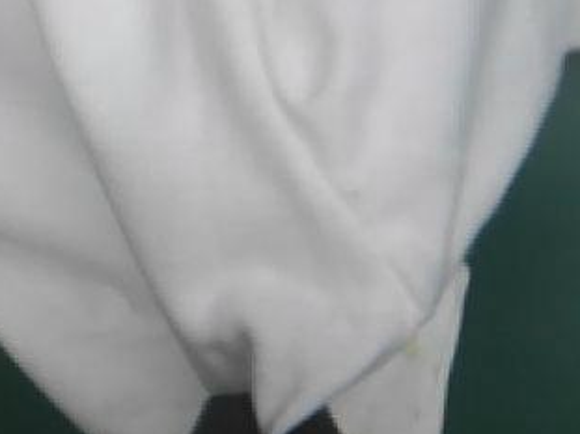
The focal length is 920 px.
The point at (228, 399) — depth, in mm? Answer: Around 116 mm
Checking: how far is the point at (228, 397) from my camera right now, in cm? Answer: Around 11.7 cm
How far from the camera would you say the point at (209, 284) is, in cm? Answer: Around 12.6 cm
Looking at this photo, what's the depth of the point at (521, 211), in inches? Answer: Around 8.2 in
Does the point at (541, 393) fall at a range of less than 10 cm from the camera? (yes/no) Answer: No
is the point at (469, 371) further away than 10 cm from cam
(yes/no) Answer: Yes
